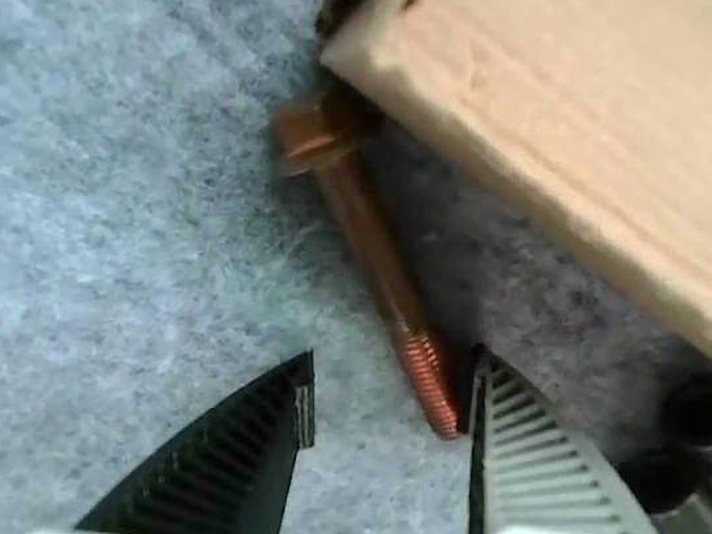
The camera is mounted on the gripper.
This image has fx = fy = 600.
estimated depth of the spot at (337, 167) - 9.7 cm
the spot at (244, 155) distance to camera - 9.9 cm
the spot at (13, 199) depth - 9.7 cm
